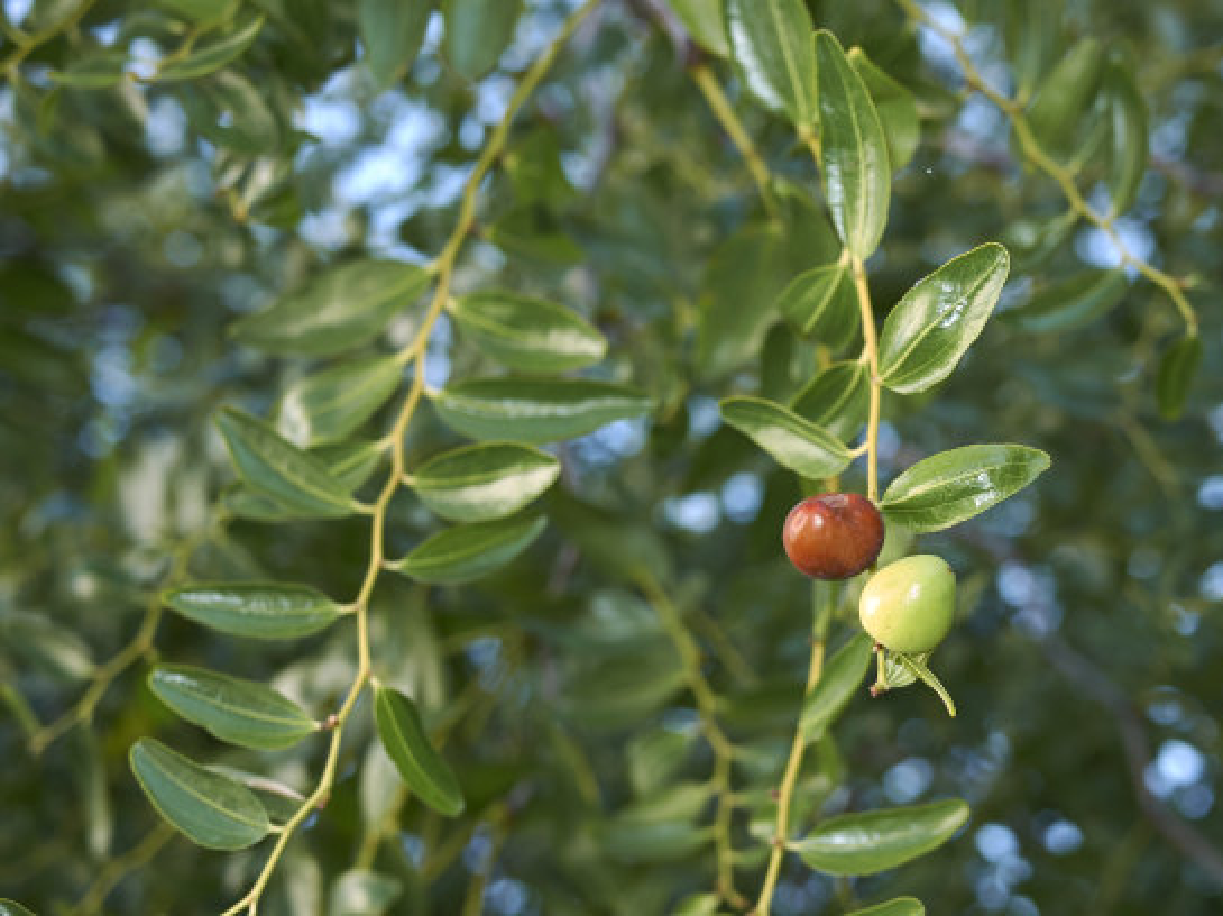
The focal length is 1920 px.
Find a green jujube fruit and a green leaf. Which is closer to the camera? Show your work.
Green jujube fruit: at (909, 605), depth: about 40.1 cm
Green leaf: at (851, 151), depth: about 47.0 cm
Depths: 40.1 < 47.0
Closer: green jujube fruit
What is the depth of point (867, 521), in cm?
42.3
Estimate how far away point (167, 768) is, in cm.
47.1
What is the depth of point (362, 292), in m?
0.612
